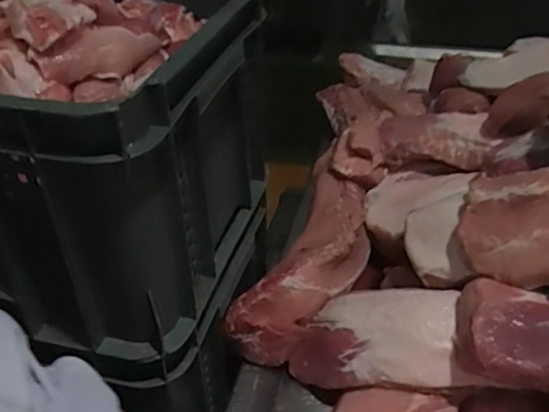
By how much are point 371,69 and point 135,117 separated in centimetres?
100.7

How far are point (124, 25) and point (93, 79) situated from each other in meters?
0.06

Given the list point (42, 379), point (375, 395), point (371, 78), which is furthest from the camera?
point (371, 78)

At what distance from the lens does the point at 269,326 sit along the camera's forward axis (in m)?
0.66

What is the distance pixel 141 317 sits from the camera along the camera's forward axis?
0.51 m

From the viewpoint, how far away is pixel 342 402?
0.63 m

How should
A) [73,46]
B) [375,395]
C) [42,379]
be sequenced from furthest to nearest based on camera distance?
[375,395] → [73,46] → [42,379]

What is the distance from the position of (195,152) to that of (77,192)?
0.444ft

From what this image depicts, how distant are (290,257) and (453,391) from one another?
0.28m

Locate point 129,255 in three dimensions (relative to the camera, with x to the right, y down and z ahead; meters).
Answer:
(-0.120, 0.041, 0.470)

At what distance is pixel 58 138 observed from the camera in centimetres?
38.9

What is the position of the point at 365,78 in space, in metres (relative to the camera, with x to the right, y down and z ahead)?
(0.209, -0.292, 1.309)

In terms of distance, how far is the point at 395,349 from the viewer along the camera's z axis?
611 mm

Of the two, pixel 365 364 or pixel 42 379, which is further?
pixel 365 364

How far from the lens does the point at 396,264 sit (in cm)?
78.5

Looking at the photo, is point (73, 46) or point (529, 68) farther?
point (529, 68)

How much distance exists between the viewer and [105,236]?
0.45 metres

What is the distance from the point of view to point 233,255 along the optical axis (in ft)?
2.13

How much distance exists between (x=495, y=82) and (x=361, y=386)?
1.869ft

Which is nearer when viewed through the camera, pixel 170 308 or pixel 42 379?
pixel 42 379

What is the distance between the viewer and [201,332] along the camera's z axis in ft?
1.88

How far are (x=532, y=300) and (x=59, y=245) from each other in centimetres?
45.0

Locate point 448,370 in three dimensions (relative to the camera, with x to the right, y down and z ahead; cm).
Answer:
(17.9, 17.0, 58.6)
